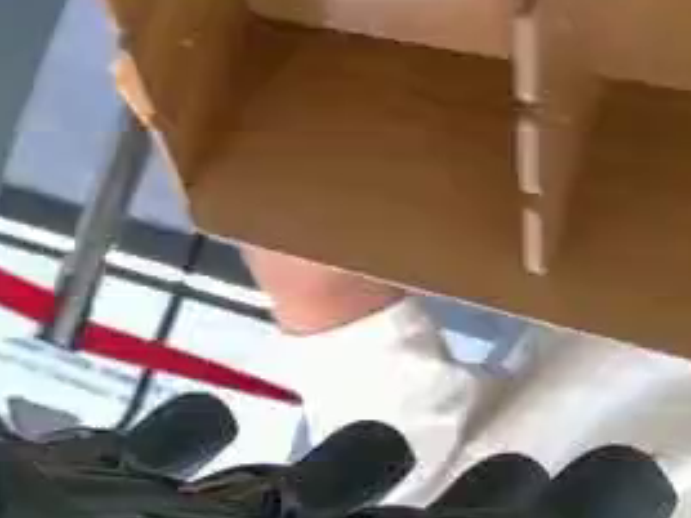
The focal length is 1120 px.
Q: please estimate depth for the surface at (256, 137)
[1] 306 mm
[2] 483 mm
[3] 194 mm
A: 1
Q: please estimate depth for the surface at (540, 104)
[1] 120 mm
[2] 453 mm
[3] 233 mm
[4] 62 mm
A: 3
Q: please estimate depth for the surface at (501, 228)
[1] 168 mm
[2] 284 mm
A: 2
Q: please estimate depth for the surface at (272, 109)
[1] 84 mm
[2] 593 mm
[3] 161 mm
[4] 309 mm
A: 4
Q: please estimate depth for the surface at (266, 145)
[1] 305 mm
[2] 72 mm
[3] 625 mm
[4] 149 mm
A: 1
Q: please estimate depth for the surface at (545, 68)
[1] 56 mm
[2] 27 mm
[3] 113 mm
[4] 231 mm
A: 4
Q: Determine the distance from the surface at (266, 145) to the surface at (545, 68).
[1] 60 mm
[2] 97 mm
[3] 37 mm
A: 2
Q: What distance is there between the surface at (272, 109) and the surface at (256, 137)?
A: 10 mm
